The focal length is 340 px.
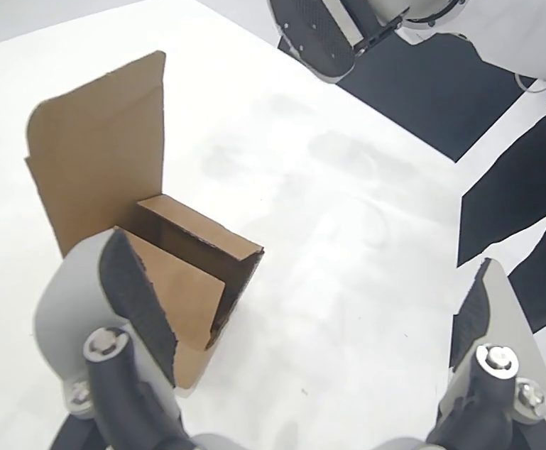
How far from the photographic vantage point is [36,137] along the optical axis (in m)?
0.12

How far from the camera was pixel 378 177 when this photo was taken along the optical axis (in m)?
0.48

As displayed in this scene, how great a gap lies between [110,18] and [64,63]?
13.9 cm

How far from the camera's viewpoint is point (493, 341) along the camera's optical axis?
80 mm

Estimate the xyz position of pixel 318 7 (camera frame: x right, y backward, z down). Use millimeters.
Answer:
(25, -188, -119)

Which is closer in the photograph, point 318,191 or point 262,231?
point 262,231

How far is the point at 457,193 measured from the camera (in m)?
0.53

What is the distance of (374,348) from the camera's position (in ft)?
1.00

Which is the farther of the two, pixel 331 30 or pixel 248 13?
pixel 248 13

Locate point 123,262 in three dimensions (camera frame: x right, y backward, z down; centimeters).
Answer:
(-4.3, -10.1, 1.1)

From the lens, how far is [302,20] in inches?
7.21

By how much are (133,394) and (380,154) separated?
1.677ft

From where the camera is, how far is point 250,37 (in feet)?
1.99

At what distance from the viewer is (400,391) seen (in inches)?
11.22

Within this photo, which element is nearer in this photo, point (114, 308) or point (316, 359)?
point (114, 308)

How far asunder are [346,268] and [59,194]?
27.6 cm

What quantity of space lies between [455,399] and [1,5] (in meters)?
2.15

